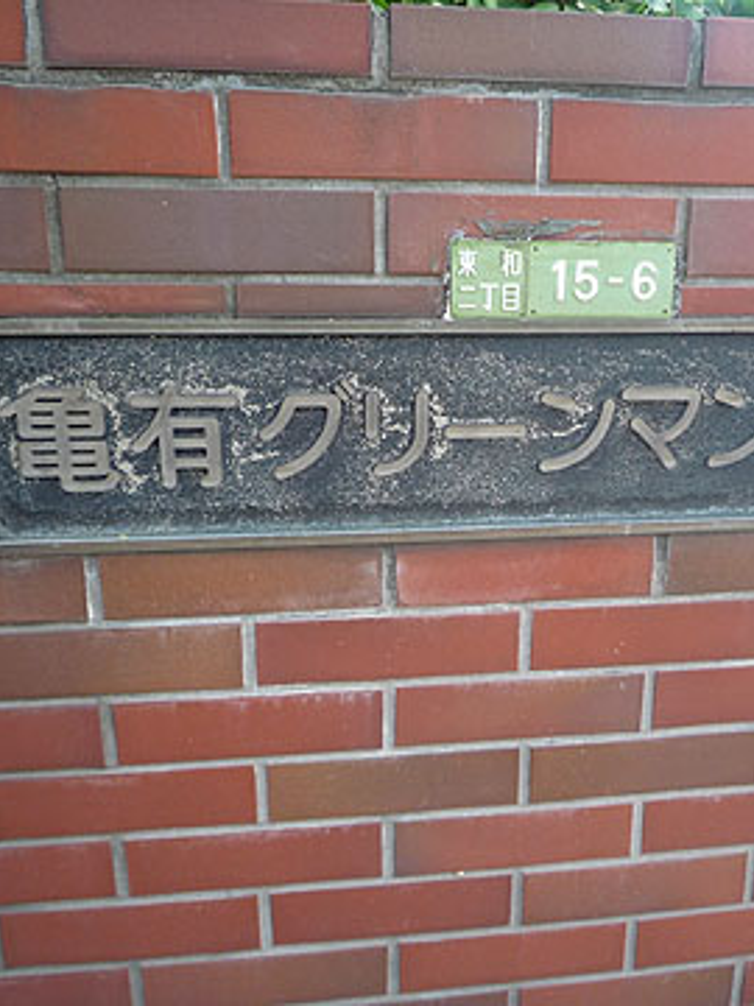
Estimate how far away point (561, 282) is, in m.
0.760
